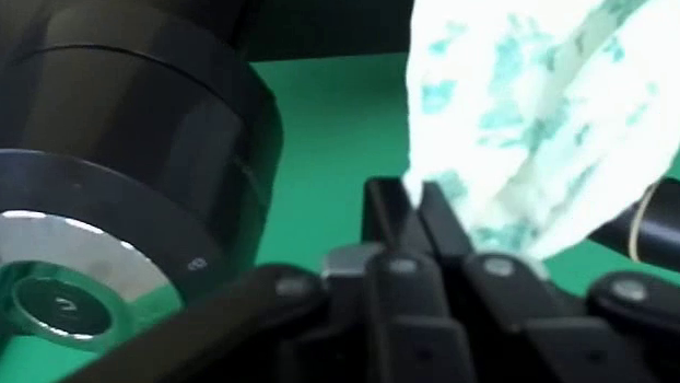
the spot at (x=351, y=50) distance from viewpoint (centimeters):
59.7
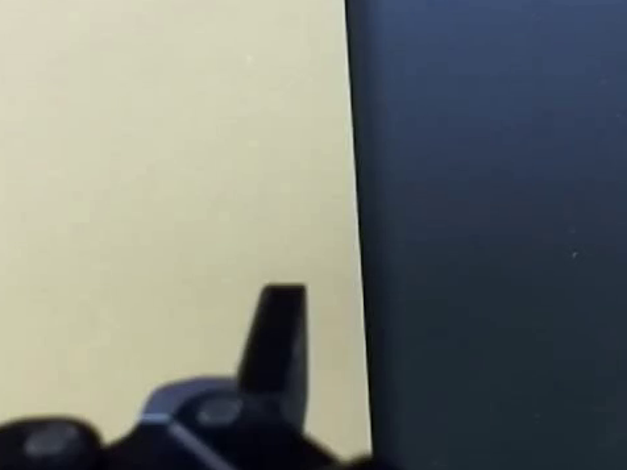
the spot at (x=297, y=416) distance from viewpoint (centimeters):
14.0
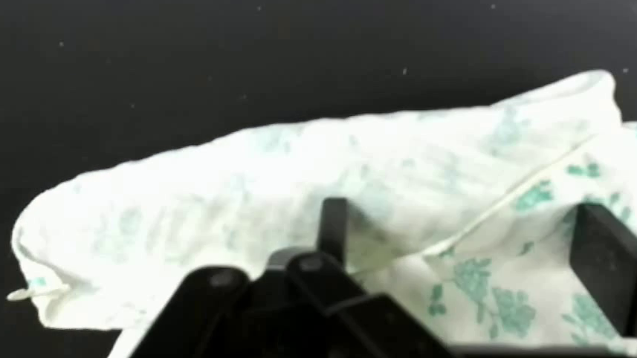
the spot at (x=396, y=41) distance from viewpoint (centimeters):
17.3
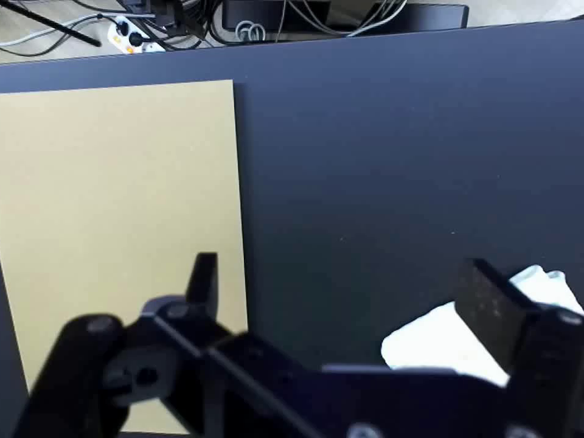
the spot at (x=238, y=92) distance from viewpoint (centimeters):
47.7
